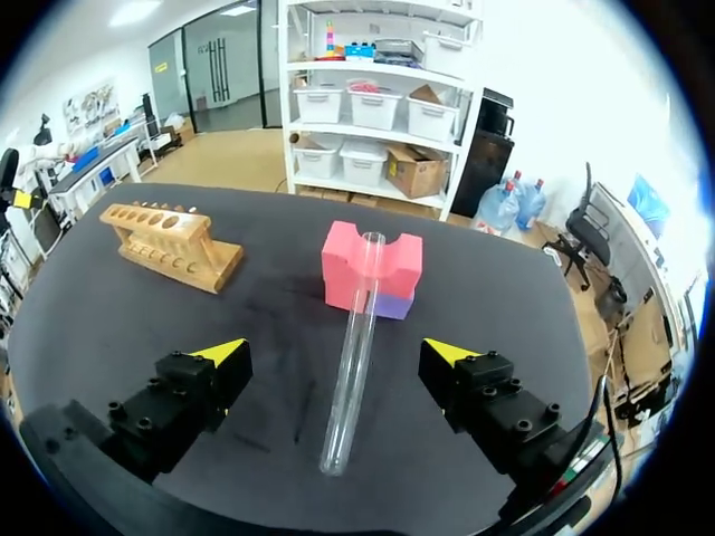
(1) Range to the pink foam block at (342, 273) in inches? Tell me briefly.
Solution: Maybe 7.8 in.
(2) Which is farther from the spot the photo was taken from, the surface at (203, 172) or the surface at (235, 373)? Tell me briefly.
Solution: The surface at (203, 172) lies farther out.
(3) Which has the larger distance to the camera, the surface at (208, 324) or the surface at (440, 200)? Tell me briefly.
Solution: I'd go with the surface at (440, 200).
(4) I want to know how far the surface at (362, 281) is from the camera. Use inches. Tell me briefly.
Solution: I'd say 7.5 in.
